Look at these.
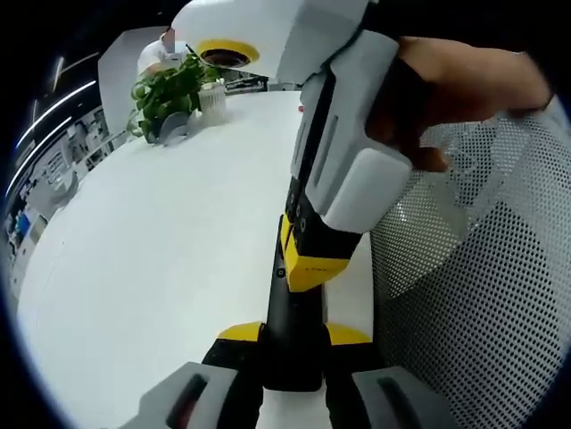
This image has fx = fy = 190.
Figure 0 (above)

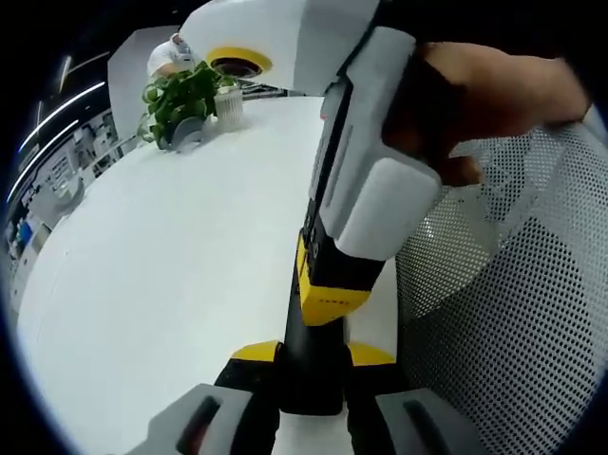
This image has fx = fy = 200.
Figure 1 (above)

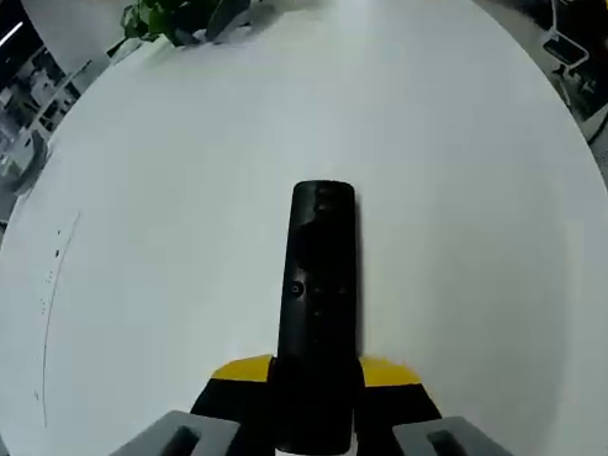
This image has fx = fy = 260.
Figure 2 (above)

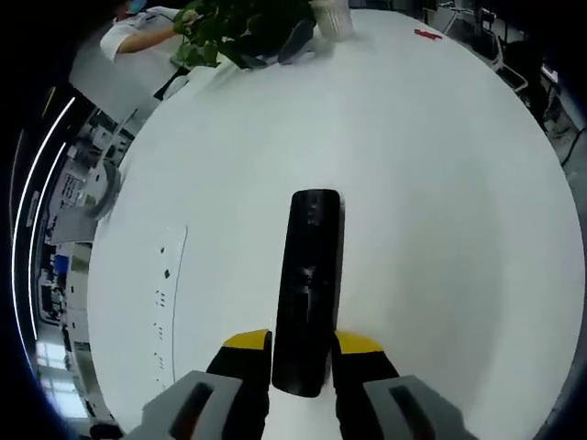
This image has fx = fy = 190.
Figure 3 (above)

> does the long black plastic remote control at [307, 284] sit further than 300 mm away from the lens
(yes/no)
No
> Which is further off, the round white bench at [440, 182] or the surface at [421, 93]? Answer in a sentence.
The surface at [421, 93] is deeper.
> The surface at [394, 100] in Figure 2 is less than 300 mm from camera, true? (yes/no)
Yes
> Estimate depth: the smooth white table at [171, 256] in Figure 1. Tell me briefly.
Roughly 175 mm from the viewpoint.
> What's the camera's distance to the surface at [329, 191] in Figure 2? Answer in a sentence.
I'd say 138 mm.
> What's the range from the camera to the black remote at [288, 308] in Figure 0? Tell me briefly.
107 mm from the camera.
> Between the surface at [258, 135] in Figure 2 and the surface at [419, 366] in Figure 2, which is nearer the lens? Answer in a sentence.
The surface at [419, 366] in Figure 2 is closest.
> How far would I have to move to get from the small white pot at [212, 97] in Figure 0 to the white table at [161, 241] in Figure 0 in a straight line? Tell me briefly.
Best guess: 471 mm.
